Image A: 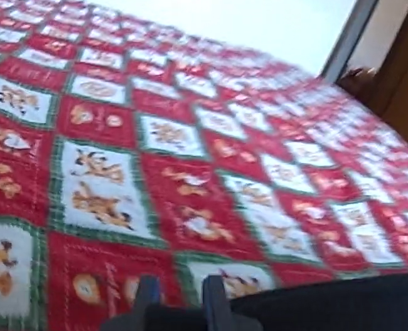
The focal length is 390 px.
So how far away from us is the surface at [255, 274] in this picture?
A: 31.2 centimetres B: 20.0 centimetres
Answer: A: 31.2 centimetres
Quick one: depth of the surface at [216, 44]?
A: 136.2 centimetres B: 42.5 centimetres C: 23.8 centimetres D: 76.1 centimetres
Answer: A: 136.2 centimetres
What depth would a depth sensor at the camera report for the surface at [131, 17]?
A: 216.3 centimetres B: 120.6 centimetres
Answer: B: 120.6 centimetres
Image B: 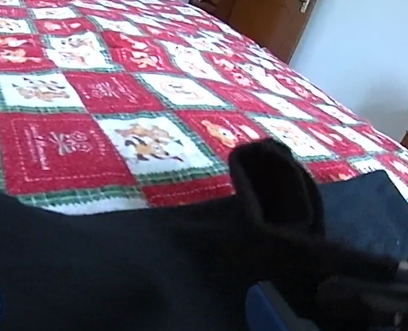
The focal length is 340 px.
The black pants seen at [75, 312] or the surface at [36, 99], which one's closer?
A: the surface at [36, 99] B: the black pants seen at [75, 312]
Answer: B: the black pants seen at [75, 312]
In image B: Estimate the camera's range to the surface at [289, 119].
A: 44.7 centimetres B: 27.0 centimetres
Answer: A: 44.7 centimetres
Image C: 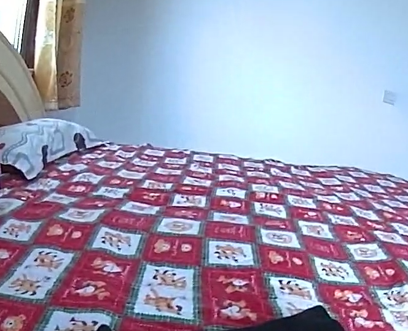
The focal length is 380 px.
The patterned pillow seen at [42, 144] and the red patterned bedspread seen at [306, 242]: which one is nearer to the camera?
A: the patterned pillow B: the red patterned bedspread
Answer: B: the red patterned bedspread
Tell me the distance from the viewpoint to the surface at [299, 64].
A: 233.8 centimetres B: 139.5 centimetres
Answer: A: 233.8 centimetres
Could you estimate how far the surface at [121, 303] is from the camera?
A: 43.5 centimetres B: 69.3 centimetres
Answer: A: 43.5 centimetres
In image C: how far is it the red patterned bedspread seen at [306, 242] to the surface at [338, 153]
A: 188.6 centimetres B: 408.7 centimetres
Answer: A: 188.6 centimetres
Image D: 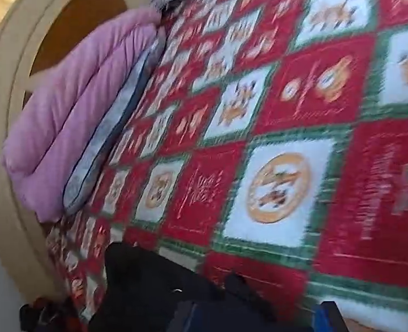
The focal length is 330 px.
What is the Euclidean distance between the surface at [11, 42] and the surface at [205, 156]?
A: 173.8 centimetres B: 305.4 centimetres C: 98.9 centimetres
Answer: C: 98.9 centimetres
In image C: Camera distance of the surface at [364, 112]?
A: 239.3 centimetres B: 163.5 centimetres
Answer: A: 239.3 centimetres
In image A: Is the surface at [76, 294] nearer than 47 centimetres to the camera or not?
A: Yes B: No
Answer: A: Yes
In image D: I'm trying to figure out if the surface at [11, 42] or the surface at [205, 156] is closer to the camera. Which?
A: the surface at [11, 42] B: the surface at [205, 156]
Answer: B: the surface at [205, 156]
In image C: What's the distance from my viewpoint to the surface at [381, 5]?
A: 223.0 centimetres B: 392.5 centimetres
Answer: A: 223.0 centimetres
